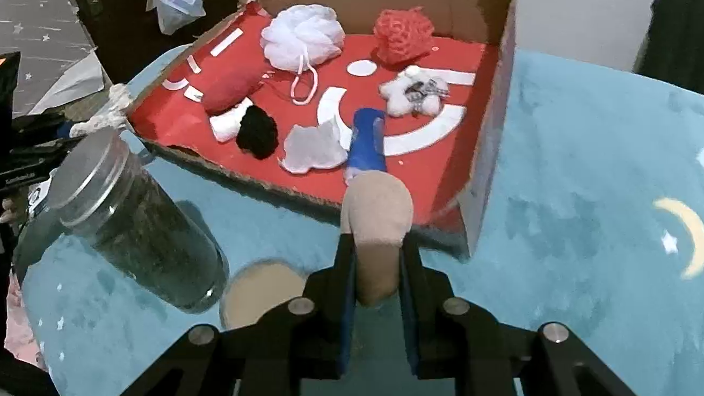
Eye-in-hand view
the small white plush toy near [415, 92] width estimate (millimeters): 62
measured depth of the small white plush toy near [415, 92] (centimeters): 28.2
